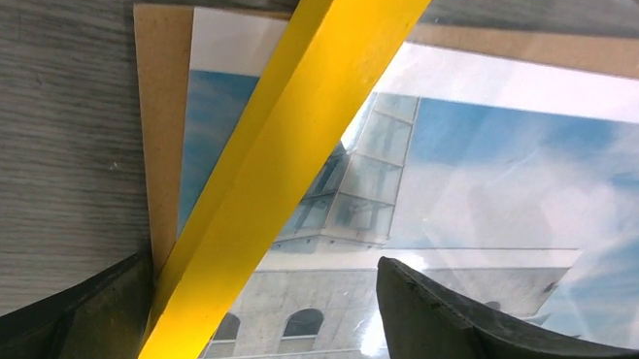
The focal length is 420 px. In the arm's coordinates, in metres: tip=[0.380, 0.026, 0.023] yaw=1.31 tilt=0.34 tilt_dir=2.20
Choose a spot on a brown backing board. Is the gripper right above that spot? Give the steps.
Brown backing board: pixel (638, 59)
Spot straight below the gripper: (260, 252)
Gap right in the picture ≈ 0.123 m
Gap up in the picture ≈ 0.065 m
Picture right, in the arm's axes = (cos(yaw), sin(yaw)) = (cos(1.31), sin(1.31)) = (0.258, 0.966)
Picture up, in the arm's axes = (-sin(yaw), cos(yaw)) = (-0.966, 0.258)
Move = gap right · picture right + gap up · picture up = 0.123 · (0.258, 0.966) + 0.065 · (-0.966, 0.258) = (-0.031, 0.136) m
New position = tip + move = (0.380, 0.026) + (-0.031, 0.136) = (0.349, 0.162) m
Distance to move = √((-0.031)² + 0.136²) = 0.139 m
Lined up (within 0.02 m)? 0.139 ≥ 0.02, so no
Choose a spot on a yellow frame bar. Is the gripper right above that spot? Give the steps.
Yellow frame bar: pixel (354, 16)
Spot straight below the gripper: (260, 252)
Gap right in the picture ≈ 0.018 m
Gap up in the picture ≈ 0.083 m
Picture right, in the arm's axes = (cos(yaw), sin(yaw)) = (cos(1.31), sin(1.31)) = (0.258, 0.966)
Picture up, in the arm's axes = (-sin(yaw), cos(yaw)) = (-0.966, 0.258)
Move = gap right · picture right + gap up · picture up = 0.018 · (0.258, 0.966) + 0.083 · (-0.966, 0.258) = (-0.076, 0.039) m
New position = tip + move = (0.380, 0.026) + (-0.076, 0.039) = (0.304, 0.065) m
Distance to move = √((-0.076)² + 0.039²) = 0.085 m
Lined up (within 0.02 m)? 0.085 ≥ 0.02, so no
